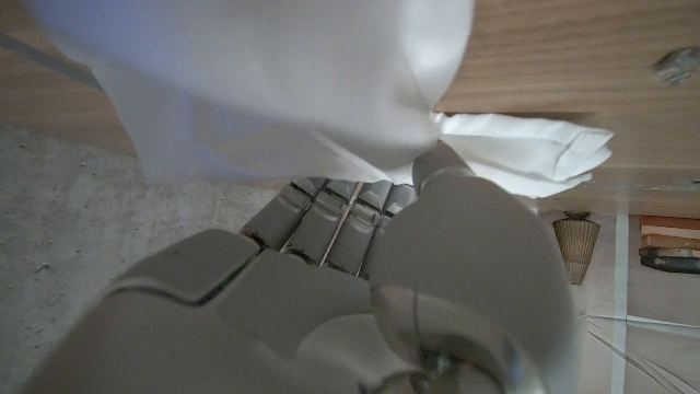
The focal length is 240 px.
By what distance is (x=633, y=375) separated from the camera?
0.453 metres

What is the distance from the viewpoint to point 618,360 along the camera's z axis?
46.1 centimetres

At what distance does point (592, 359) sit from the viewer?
0.471m

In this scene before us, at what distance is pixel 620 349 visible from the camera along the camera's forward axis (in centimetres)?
46.2

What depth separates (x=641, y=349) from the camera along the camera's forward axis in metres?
0.455

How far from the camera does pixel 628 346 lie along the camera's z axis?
460 millimetres

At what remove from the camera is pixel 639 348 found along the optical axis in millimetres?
456
